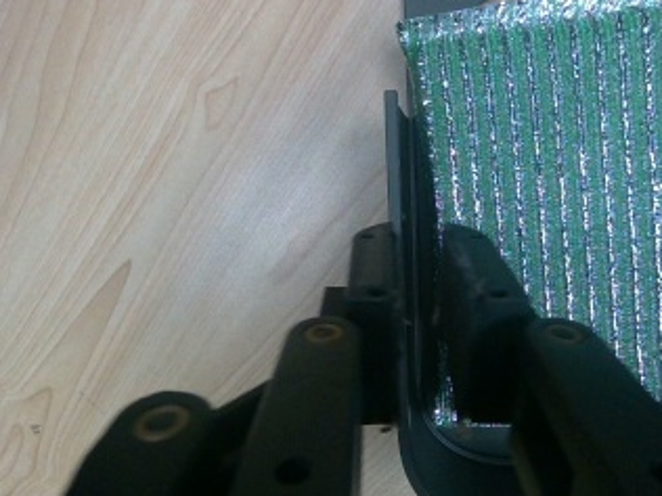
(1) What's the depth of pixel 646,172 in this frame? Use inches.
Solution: Relative to the camera, pixel 646,172 sits at a depth of 3.9 inches.
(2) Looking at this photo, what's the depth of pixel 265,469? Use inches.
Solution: The camera sees pixel 265,469 at a depth of 2.0 inches.
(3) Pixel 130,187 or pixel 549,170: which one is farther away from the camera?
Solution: When pixel 130,187 and pixel 549,170 are compared by camera distance, the farther is pixel 130,187.
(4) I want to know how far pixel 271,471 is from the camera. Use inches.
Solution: The range from the camera to pixel 271,471 is 2.0 inches.
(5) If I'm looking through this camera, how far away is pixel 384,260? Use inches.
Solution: Pixel 384,260 has a depth from the camera of 3.6 inches.
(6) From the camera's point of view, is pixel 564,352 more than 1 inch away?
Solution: Yes
